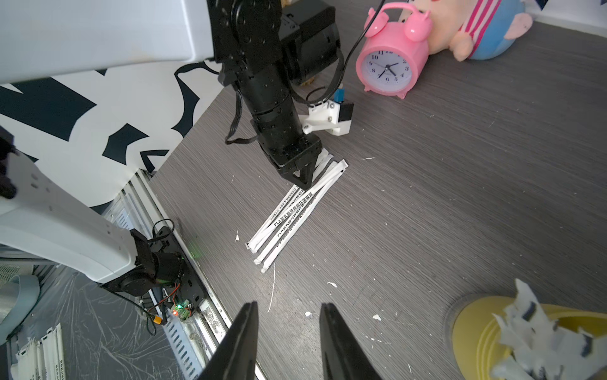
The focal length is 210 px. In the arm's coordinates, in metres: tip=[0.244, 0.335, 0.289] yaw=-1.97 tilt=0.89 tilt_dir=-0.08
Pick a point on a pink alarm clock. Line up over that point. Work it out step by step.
Pink alarm clock: pixel (393, 57)
Spot straight below the gripper: (356, 288)
Gap right in the image ~ 0.096 m
Gap up in the image ~ 0.313 m
Image right, in the arm's axes = (cos(yaw), sin(yaw)) = (cos(-1.97), sin(-1.97)) = (-0.389, -0.921)
Image up, in the arm's axes = (-sin(yaw), cos(yaw)) = (0.921, -0.389)
Move = gap right * image right + gap up * image up = 0.096 * (-0.389, -0.921) + 0.313 * (0.921, -0.389) = (0.251, -0.210) m
Target = tip + move = (0.244, 0.335) + (0.251, -0.210) = (0.495, 0.125) m
Length of the move = sqrt(0.251**2 + (-0.210)**2) = 0.327 m
Lined up before moving (within 0.02 m)? 0.327 >= 0.02, so no
